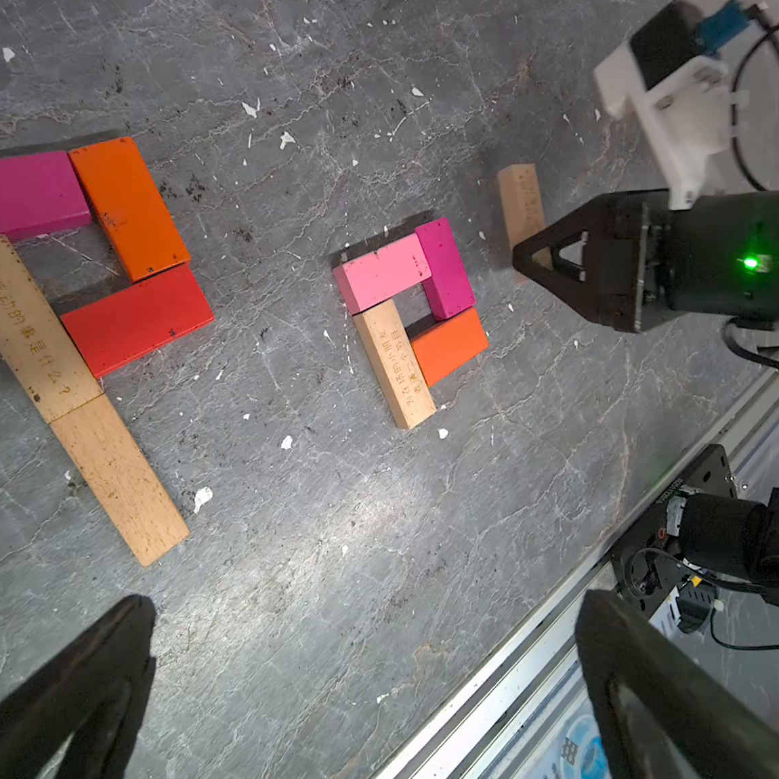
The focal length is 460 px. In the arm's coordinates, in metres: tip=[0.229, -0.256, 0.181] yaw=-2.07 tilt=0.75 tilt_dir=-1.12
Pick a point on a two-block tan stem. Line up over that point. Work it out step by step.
Two-block tan stem: pixel (64, 396)
Spot straight below the gripper: (218, 508)
Gap right in the image ≈ -0.069 m
Gap up in the image ≈ 0.052 m
Image right, in the arm's axes = (cos(yaw), sin(yaw)) = (cos(-2.07), sin(-2.07)) = (-0.479, -0.878)
Image up, in the arm's axes = (-sin(yaw), cos(yaw)) = (0.878, -0.479)
Move = gap right × image right + gap up × image up = -0.069 × (-0.479, -0.878) + 0.052 × (0.878, -0.479) = (0.079, 0.036) m
Goal = tip + move = (0.229, -0.256) + (0.079, 0.036) = (0.308, -0.220) m
Distance to move = √(0.079² + 0.036²) = 0.087 m
Lined up before moving (within 0.02 m)? 0.087 ≥ 0.02, so no
